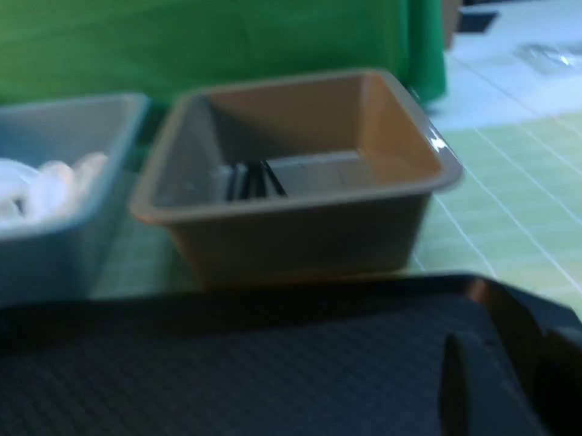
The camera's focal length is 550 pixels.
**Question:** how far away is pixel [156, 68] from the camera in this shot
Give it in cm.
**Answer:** Roughly 62.2 cm.

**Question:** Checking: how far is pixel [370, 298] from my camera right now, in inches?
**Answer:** 15.8 in or so.

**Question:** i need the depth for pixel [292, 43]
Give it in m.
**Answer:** The depth is 0.612 m.

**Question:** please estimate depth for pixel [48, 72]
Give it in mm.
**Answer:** That's 618 mm.

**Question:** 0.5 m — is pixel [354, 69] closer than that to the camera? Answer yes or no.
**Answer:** No

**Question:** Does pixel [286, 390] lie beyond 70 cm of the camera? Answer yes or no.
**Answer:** No

